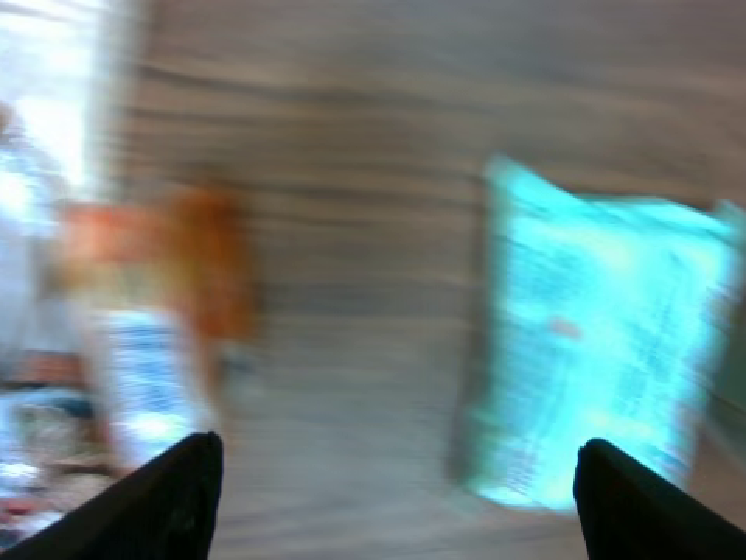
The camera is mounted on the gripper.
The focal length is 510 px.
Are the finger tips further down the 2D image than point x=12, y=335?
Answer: Yes.
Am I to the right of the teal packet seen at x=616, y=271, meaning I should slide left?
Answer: No.
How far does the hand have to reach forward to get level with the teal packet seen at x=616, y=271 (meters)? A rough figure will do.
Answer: 0.09 meters.
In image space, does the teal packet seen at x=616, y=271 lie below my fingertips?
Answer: No.
